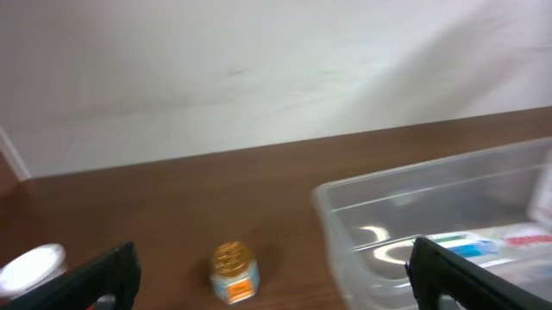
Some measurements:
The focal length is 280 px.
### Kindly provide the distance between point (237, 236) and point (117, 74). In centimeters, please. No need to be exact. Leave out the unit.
42

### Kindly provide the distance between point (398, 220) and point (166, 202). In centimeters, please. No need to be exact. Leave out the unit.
36

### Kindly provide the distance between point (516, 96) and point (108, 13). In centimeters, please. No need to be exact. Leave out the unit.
88

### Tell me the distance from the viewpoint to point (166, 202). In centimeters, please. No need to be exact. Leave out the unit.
48

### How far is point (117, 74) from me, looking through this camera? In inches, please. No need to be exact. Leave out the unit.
22

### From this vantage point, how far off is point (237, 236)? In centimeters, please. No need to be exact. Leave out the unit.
38

